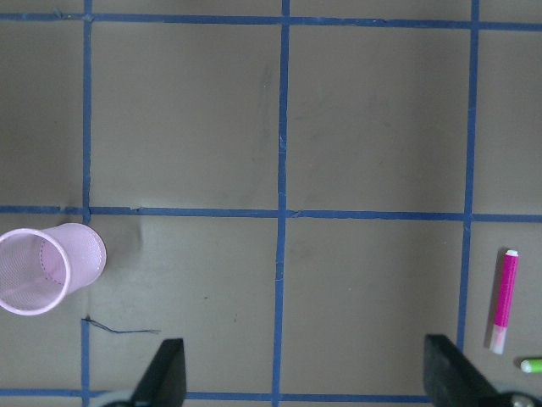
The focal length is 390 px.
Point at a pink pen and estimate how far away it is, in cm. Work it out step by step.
Position in the image: (511, 258)
Opposite edges: (496, 352), (512, 250)
Size in the image = √((512 − 496)² + (352 − 250)²) = 103 px
Physical size ≈ 13.6 cm
Distance = focal length × physical size / size in the image = 390 × 13.6 / 103 = 51.5 cm
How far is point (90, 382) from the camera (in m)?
0.509
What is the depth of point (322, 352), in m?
0.511
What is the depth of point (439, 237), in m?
0.505
